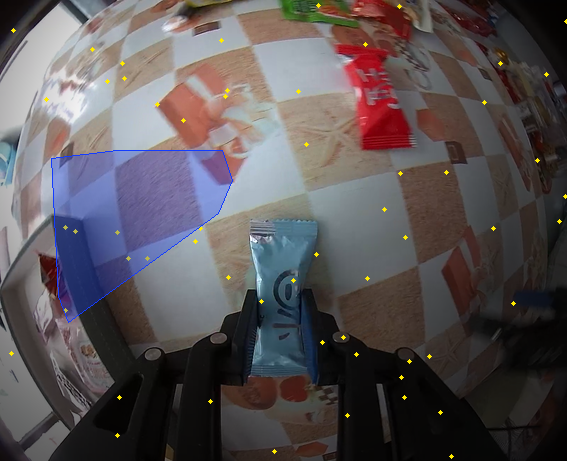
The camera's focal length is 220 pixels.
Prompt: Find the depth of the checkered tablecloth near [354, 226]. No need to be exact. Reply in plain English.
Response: Looks like 126 millimetres.

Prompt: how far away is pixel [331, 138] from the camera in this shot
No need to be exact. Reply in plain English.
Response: Maybe 124 millimetres.

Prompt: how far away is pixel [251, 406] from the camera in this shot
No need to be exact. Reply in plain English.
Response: Roughly 129 millimetres.

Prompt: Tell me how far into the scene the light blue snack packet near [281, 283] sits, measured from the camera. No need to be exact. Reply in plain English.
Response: Depth: 109 millimetres.

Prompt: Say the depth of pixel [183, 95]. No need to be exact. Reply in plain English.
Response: Roughly 121 millimetres from the viewpoint.

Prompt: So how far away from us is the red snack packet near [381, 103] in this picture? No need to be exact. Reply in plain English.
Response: The camera is 107 millimetres from the red snack packet near [381, 103].

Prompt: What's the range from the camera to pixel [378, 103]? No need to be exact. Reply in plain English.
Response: The depth is 107 millimetres.

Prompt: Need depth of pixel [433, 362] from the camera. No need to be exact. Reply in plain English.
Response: I'd estimate 130 millimetres.

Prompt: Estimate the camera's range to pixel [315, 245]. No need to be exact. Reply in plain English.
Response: Close to 126 millimetres.

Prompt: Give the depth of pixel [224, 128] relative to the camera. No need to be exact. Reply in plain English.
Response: Estimated at 123 millimetres.

